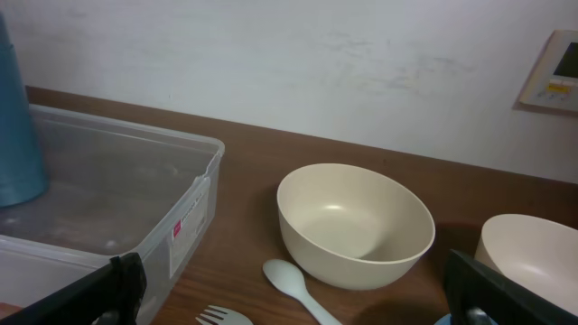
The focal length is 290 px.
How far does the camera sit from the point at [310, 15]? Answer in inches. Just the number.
21.0
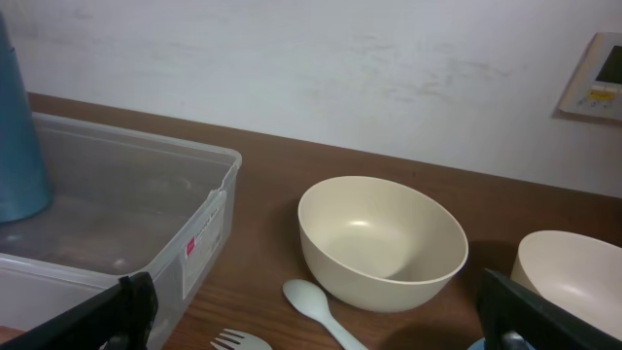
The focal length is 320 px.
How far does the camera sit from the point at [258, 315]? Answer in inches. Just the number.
10.9
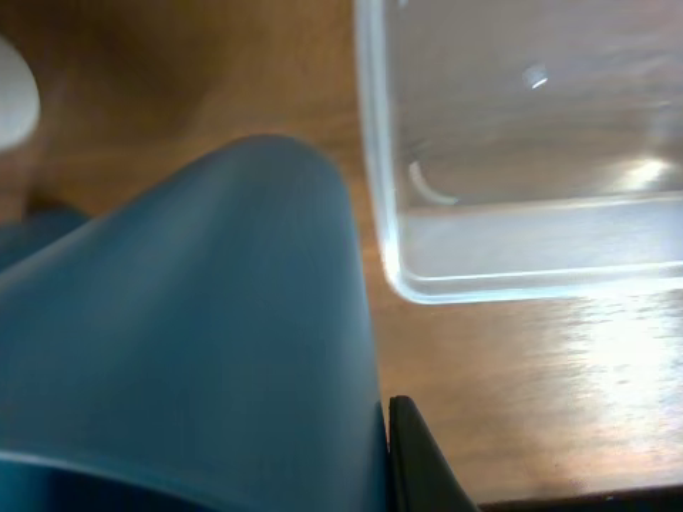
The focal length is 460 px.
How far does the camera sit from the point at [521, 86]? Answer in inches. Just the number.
10.6
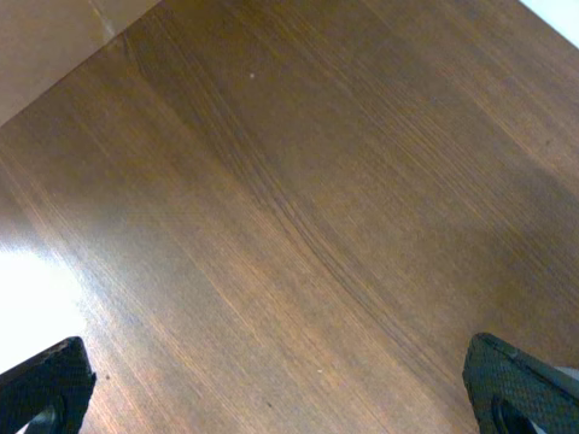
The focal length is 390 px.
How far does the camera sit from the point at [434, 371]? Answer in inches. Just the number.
16.6
